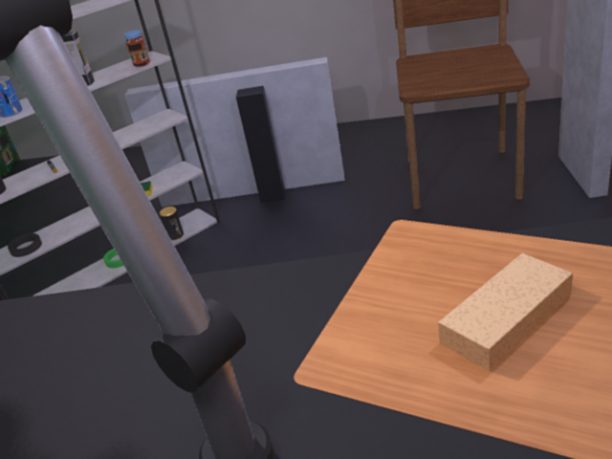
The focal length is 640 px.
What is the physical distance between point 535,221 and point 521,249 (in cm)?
151.3

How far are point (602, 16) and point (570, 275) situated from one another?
1.570 m

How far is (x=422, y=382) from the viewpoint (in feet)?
2.267

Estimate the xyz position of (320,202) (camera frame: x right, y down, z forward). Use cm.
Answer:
(6.0, -11.1, 262.0)

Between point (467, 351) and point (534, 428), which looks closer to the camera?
point (534, 428)

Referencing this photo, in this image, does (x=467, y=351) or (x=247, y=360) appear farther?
(x=247, y=360)

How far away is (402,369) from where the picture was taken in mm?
711

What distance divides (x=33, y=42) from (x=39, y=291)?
2.163 metres

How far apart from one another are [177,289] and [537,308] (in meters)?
0.418

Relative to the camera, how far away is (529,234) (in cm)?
87.9

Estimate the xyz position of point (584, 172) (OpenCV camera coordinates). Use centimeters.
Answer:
(101.5, -20.7, 234.4)

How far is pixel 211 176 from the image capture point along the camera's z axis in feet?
8.910

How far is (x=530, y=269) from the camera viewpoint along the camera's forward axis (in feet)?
2.518

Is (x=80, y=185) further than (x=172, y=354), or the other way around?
(x=172, y=354)

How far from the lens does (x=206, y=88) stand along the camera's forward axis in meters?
2.503

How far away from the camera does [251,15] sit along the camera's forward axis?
2972 millimetres

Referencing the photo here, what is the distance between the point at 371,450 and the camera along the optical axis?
2.069 feet
